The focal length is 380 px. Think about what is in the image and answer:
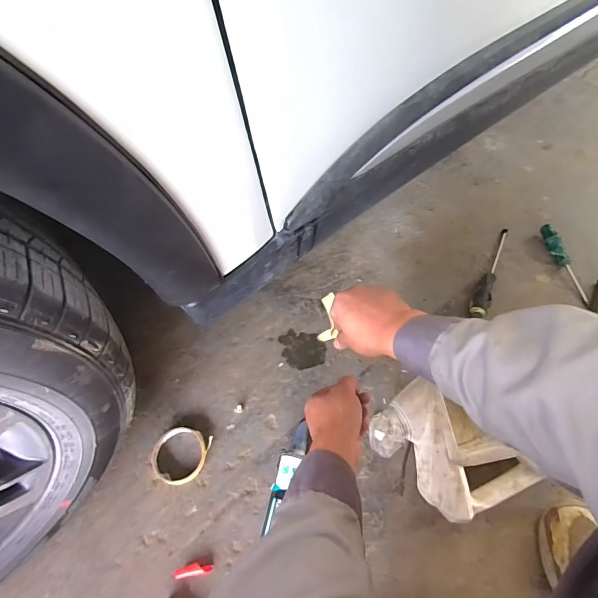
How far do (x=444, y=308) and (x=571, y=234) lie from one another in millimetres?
343

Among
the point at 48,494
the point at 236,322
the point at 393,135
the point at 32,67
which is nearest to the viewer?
the point at 32,67

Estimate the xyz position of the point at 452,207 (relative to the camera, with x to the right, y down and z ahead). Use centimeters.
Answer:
(35.1, -21.0, 86.7)

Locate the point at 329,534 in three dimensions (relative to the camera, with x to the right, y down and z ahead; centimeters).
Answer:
(2.4, 18.2, 29.1)

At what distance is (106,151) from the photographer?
0.635ft

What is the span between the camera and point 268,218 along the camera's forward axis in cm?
38.3

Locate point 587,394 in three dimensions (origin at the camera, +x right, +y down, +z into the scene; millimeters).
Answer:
(177, 59, 229)

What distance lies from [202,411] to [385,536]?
13.37 inches

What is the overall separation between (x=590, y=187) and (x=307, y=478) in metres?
0.964

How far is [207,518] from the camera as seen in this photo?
0.559m

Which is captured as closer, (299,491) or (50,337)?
(50,337)

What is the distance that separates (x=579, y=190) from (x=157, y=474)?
105.9 cm

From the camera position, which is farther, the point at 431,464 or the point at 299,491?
the point at 431,464

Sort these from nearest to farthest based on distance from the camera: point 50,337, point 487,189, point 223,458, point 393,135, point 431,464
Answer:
point 50,337 → point 393,135 → point 431,464 → point 223,458 → point 487,189

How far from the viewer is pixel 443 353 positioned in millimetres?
330

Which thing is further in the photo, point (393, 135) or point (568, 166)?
point (568, 166)

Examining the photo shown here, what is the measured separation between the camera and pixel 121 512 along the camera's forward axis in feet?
1.838

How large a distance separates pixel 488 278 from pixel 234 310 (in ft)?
1.633

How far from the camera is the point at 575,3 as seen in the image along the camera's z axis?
1.558 feet

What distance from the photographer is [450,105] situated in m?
0.439

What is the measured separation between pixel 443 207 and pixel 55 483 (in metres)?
0.850

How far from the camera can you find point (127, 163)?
8.15 inches

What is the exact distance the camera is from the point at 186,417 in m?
0.632
